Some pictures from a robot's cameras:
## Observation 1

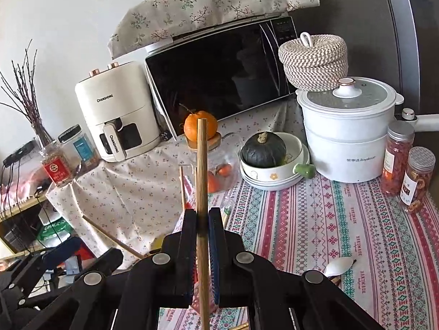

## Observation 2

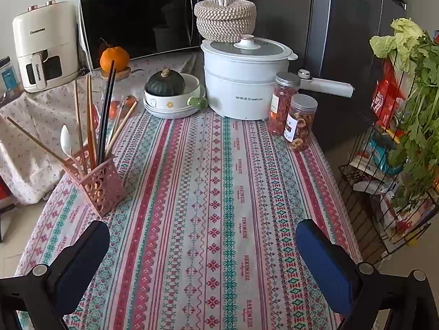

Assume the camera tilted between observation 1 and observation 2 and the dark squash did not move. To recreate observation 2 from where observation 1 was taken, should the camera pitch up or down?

down

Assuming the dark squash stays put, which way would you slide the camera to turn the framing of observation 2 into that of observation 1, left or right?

left

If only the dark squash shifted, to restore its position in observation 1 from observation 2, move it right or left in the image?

right

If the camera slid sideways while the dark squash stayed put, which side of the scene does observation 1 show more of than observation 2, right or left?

left

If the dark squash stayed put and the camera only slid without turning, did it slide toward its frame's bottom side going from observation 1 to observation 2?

yes

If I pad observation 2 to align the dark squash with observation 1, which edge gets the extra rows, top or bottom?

top

